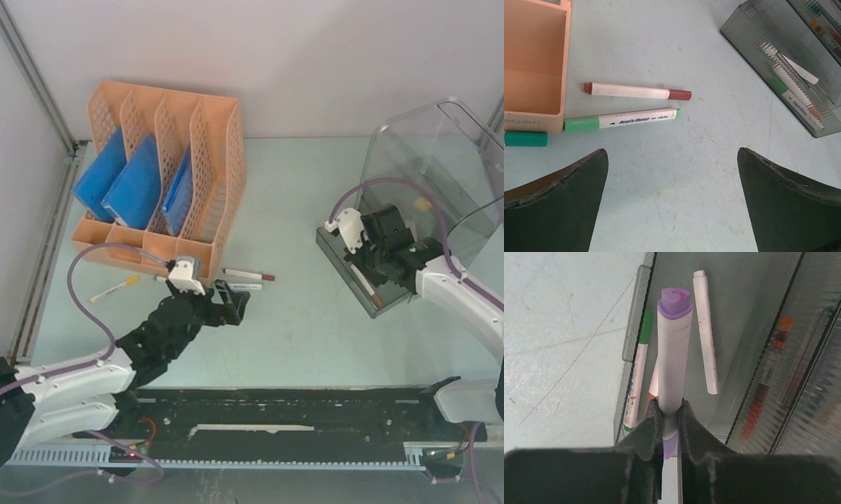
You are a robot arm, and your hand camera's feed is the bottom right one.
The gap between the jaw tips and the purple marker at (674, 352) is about 2.6 inches.
